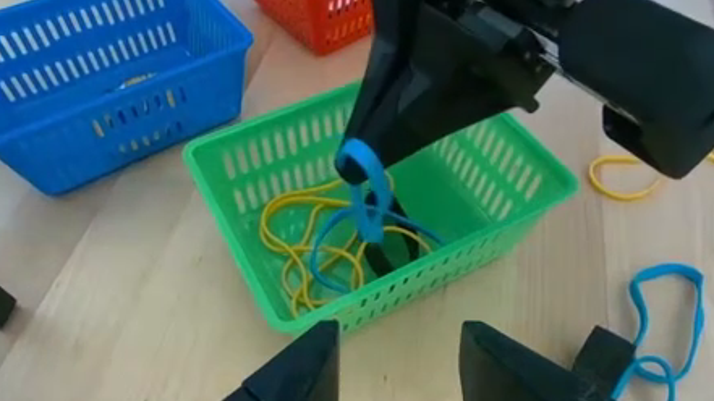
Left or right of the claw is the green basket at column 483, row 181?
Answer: right
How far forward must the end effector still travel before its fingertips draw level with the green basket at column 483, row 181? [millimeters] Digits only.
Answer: 189
